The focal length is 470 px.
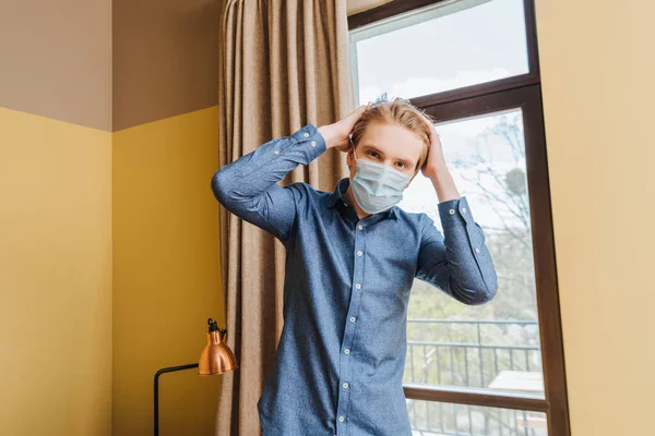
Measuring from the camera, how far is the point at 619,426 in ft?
4.52

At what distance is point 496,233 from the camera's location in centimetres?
172

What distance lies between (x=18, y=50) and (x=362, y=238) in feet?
6.72

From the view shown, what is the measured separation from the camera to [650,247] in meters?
1.36

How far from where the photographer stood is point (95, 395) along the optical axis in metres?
2.36

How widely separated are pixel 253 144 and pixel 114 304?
1.24 m

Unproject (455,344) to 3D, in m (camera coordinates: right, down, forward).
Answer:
(0.50, 0.49, 1.84)

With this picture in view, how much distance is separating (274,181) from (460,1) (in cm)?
120

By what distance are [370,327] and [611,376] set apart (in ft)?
2.78

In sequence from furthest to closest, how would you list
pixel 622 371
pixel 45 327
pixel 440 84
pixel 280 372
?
pixel 45 327 → pixel 440 84 → pixel 622 371 → pixel 280 372

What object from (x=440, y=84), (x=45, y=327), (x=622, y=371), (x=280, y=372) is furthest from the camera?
(x=45, y=327)

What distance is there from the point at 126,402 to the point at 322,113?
5.75 feet

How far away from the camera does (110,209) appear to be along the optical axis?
255 centimetres

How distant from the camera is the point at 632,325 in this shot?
4.50 feet

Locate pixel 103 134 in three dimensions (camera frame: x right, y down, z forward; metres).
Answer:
(-1.21, -0.45, 2.55)

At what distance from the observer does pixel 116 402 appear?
7.93ft

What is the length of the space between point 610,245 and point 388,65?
1.09 metres

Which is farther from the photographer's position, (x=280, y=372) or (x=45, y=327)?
(x=45, y=327)

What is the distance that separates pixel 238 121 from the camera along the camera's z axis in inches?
77.5

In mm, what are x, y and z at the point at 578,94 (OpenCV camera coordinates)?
(789, -390, 1487)

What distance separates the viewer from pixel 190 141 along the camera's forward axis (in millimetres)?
2311

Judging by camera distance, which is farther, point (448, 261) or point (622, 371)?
point (622, 371)

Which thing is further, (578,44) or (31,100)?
(31,100)
